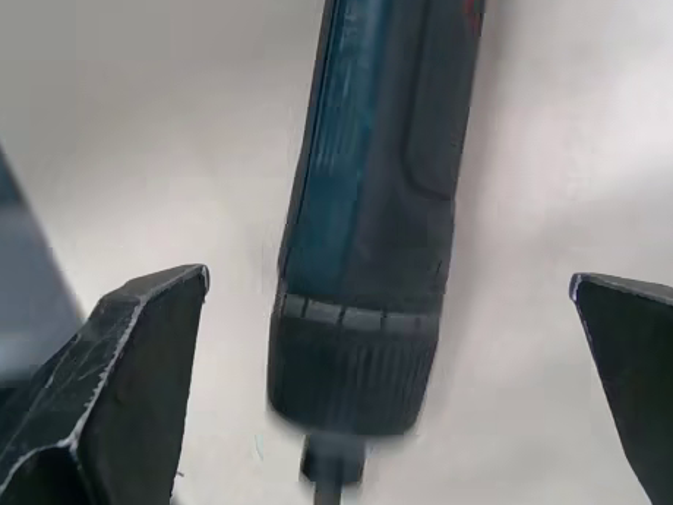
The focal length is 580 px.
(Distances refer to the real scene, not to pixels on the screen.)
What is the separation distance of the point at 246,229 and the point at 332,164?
51mm

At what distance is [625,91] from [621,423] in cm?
8.0

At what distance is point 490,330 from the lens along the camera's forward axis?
0.13 metres

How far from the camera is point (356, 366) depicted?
0.10 m

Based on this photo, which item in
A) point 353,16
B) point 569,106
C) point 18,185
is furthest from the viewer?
point 18,185

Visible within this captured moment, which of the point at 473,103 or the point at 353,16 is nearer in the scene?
the point at 353,16

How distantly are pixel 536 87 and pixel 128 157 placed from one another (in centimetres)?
10.7

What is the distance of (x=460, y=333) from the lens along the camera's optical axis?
0.439ft

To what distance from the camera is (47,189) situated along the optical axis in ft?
0.53

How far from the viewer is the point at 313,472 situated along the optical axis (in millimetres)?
107

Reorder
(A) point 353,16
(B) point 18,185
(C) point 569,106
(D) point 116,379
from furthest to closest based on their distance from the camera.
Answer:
1. (B) point 18,185
2. (C) point 569,106
3. (A) point 353,16
4. (D) point 116,379

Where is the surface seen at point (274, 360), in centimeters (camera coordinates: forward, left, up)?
(10.9, 1.2, -2.0)

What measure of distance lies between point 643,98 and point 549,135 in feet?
0.07

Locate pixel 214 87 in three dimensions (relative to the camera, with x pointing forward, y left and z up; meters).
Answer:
(0.149, 0.032, 0.043)

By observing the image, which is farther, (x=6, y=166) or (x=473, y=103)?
(x=6, y=166)

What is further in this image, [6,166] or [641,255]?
[6,166]

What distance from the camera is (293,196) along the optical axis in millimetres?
107

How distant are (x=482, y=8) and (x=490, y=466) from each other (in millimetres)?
95

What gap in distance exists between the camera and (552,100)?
13.3 centimetres

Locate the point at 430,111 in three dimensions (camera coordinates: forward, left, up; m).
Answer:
(0.104, -0.017, 0.026)

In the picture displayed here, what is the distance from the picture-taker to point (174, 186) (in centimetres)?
15.2

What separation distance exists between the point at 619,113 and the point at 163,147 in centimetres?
11.5

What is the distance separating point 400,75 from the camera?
0.10 m
